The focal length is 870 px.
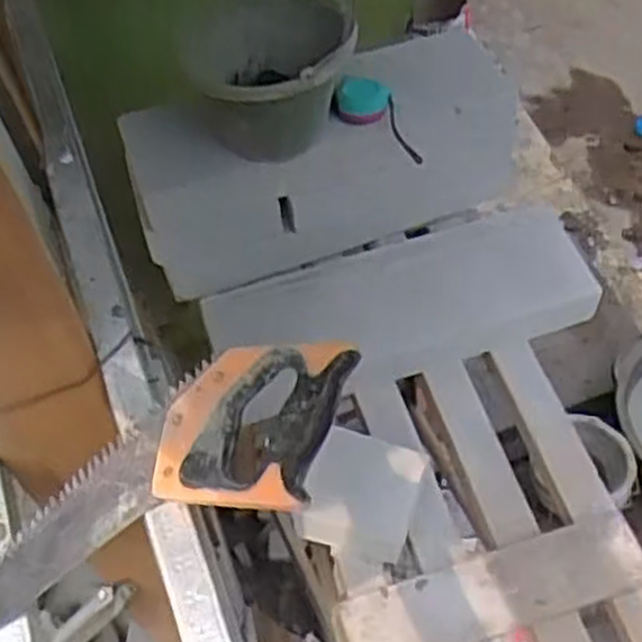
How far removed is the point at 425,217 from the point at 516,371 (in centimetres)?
30.4

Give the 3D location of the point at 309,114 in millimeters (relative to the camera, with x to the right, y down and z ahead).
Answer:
(-15, -278, 1179)

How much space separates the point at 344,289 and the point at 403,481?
0.325 meters

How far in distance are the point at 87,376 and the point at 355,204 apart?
77.7 cm

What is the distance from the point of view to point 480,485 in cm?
124.9

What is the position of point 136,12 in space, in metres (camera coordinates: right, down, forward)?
(-0.255, -0.425, 1.219)

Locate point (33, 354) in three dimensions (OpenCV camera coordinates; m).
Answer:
(-0.208, 0.024, 0.632)

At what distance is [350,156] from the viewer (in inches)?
51.21

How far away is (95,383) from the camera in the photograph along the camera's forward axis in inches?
26.95

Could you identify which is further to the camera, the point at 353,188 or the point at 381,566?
the point at 353,188

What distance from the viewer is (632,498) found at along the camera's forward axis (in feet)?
7.420

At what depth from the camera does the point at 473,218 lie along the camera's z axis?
146.8 centimetres

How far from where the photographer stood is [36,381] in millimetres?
654

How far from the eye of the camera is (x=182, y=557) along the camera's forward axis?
0.591m

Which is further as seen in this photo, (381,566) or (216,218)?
(216,218)

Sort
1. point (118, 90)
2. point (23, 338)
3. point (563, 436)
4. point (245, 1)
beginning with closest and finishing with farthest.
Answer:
point (23, 338)
point (245, 1)
point (563, 436)
point (118, 90)

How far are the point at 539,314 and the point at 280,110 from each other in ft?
1.761

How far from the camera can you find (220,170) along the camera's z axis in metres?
1.273

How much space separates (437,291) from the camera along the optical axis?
138.6cm

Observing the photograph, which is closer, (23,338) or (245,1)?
(23,338)

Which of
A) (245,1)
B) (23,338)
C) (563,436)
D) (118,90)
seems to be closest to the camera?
(23,338)

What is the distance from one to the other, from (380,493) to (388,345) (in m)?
0.252

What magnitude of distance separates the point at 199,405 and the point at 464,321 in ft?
2.748
